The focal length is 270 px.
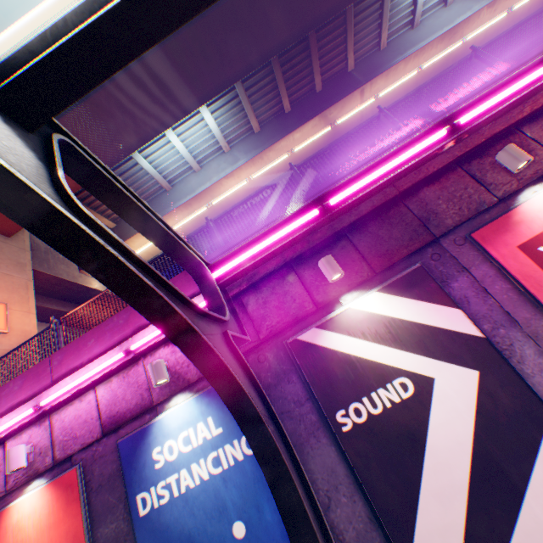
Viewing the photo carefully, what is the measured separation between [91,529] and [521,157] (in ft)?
31.6

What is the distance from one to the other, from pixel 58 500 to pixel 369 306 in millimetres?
6636

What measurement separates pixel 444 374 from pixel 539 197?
10.8ft

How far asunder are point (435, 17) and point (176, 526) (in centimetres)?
2017

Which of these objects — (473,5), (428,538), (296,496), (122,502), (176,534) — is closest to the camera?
(296,496)

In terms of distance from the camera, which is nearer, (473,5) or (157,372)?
(157,372)

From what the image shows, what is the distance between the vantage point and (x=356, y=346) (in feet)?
14.5

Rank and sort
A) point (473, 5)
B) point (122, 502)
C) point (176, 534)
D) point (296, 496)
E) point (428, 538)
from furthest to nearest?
point (473, 5), point (122, 502), point (176, 534), point (428, 538), point (296, 496)

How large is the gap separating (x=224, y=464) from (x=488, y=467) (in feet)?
12.2

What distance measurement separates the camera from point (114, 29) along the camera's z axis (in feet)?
6.56

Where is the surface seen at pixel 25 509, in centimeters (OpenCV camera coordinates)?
(-463, 447, 510)

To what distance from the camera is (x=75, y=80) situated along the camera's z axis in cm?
212

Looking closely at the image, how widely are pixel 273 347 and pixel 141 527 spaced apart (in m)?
3.57

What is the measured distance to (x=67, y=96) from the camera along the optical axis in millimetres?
2180

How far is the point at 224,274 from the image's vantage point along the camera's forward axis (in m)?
4.61

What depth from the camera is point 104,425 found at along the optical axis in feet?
17.5

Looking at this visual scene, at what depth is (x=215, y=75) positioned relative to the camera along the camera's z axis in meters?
9.41

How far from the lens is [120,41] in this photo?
2.06m

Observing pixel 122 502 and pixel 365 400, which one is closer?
pixel 365 400

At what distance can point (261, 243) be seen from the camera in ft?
14.7

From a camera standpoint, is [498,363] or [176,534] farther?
[176,534]

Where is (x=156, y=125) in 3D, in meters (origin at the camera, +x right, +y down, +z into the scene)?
(-4.17, -5.28, 9.86)

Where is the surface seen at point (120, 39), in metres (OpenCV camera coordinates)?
(-1.14, -1.76, 2.05)
